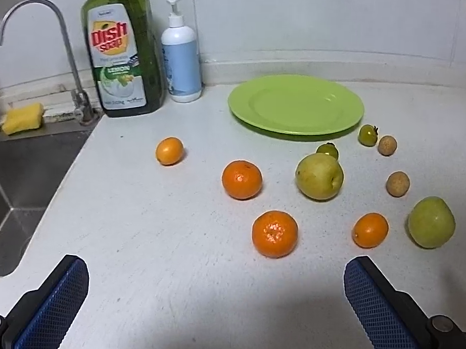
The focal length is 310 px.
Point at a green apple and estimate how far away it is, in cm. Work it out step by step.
Pixel: (319, 174)
Endpoints: (319, 153), (319, 200)
Apparent size = 200 - 153 = 47 px
Real size ≈ 4.9 cm
Distance = focal length · real size / apparent size = 310 · 4.9 / 47 = 32.3 cm
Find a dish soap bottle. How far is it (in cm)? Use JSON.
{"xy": [117, 16], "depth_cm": 41.7}
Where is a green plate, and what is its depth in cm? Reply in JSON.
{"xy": [305, 105], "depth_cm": 49.6}
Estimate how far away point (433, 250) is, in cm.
25.0
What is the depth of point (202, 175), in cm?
37.9
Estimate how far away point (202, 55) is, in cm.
58.7
